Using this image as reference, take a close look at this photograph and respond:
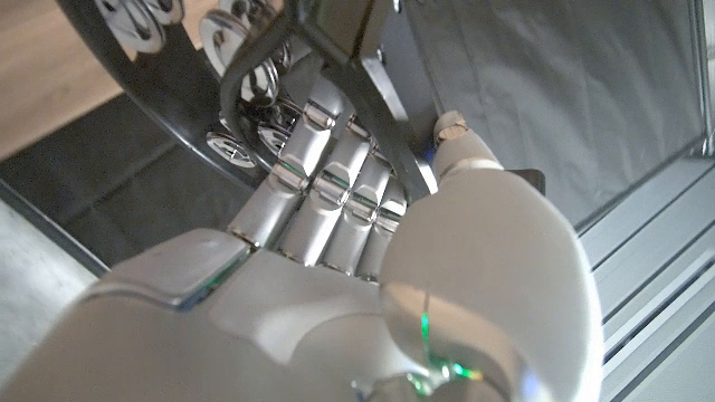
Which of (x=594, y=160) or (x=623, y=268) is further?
(x=623, y=268)

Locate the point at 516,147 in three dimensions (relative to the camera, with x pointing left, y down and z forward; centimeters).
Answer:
(-41.4, -15.3, 66.3)

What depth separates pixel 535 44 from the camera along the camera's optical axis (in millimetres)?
601

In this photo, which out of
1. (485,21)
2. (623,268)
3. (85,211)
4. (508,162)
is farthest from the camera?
(623,268)

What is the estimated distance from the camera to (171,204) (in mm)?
496

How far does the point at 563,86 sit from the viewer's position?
2.118 ft

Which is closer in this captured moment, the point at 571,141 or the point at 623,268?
the point at 571,141

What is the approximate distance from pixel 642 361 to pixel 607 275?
38.5 cm

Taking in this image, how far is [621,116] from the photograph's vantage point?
707 mm

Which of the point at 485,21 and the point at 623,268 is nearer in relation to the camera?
the point at 485,21

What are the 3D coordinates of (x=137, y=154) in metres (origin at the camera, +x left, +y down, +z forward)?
(0.417, -0.095, 0.463)

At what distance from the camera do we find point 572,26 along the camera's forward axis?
611 millimetres

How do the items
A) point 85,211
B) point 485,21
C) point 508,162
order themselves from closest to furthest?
point 85,211, point 485,21, point 508,162

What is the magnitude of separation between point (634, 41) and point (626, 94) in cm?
12.0

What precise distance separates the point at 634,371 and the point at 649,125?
91.9 cm

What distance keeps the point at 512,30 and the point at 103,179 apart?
90.5 centimetres

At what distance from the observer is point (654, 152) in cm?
76.5

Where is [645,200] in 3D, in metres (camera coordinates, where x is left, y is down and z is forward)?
(-1.448, -0.044, 1.268)

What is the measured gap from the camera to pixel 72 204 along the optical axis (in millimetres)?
457

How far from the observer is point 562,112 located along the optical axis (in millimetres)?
664

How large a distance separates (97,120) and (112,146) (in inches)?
1.76

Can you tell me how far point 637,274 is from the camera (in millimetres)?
1224
